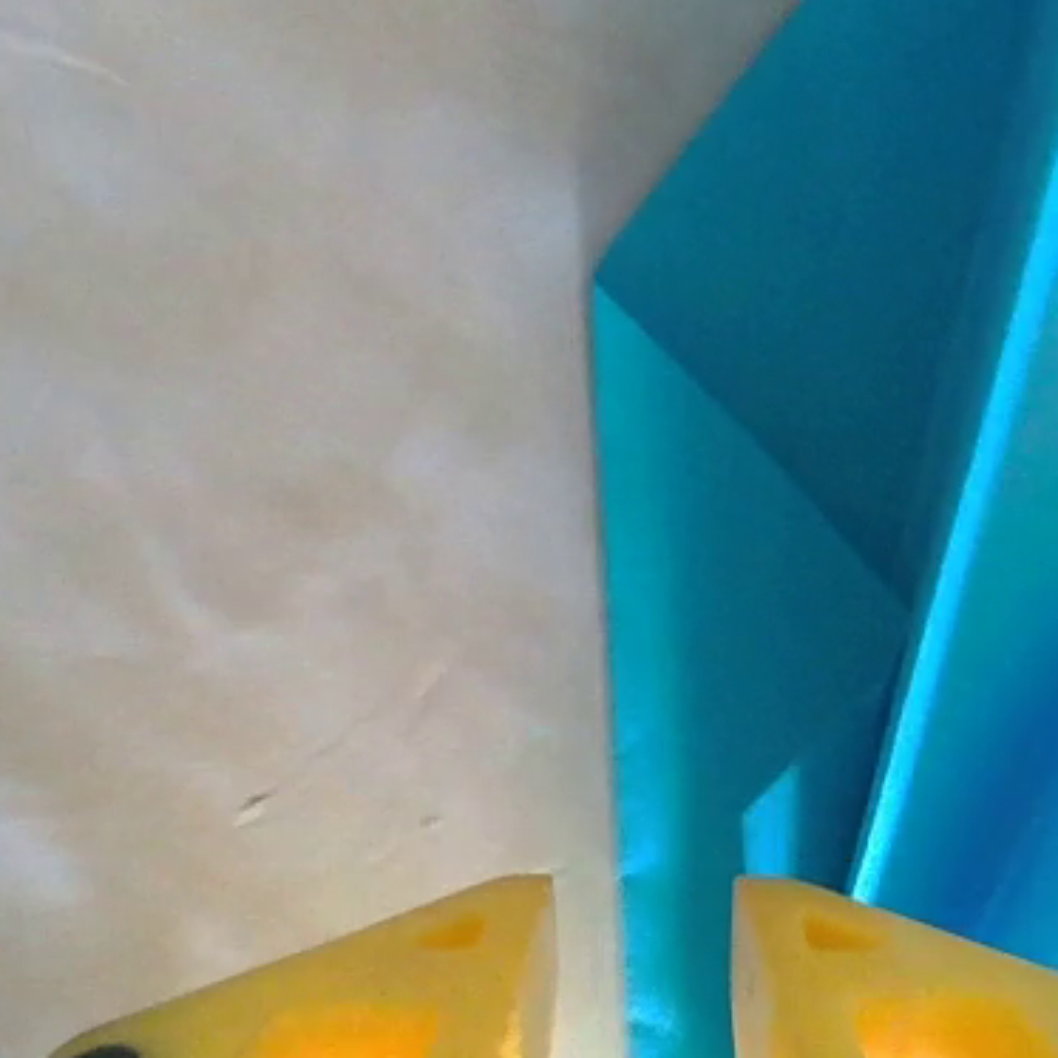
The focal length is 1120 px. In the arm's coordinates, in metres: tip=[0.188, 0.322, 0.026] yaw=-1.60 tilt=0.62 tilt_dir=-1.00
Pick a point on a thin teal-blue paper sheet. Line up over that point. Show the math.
Thin teal-blue paper sheet: at (909, 307)
Spot straight below the gripper: (532, 838)
Error right in the picture ≈ 0.047 m
Error up in the picture ≈ 0.054 m
Picture right, in the arm's axes = (cos(yaw), sin(yaw)) = (cos(-1.60), sin(-1.60)) = (-0.029, -1.000)
Picture up, in the arm's axes = (-sin(yaw), cos(yaw)) = (1.000, -0.029)
Move = error right × picture right + error up × picture up = 0.047 × (-0.029, -1.000) + 0.054 × (1.000, -0.029) = (0.053, -0.049) m
New position = tip + move = (0.188, 0.322) + (0.053, -0.049) = (0.241, 0.273) m
Length of the move = √(0.053² + (-0.049)²) = 0.072 m
Lined up to begin with (within 0.02 m)? 0.072 ≥ 0.02, so no
